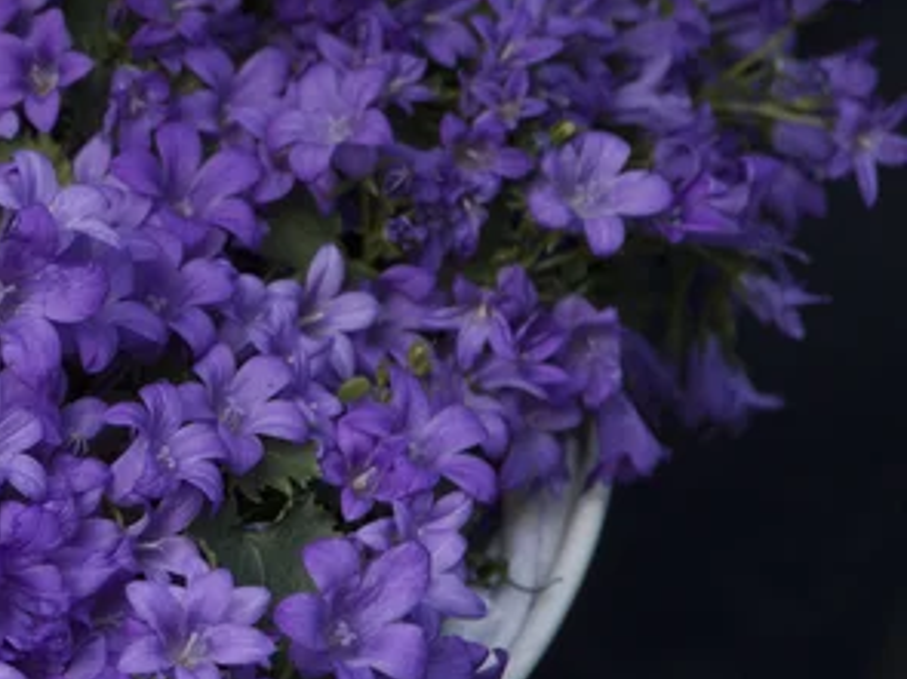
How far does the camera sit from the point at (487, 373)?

About 79.4 cm

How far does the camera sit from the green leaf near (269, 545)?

About 75.4 cm

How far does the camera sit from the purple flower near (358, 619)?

About 72.4 cm

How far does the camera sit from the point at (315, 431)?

About 75.9 cm

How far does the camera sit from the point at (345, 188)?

About 82.0 cm

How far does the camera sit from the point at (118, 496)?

About 73.3 cm

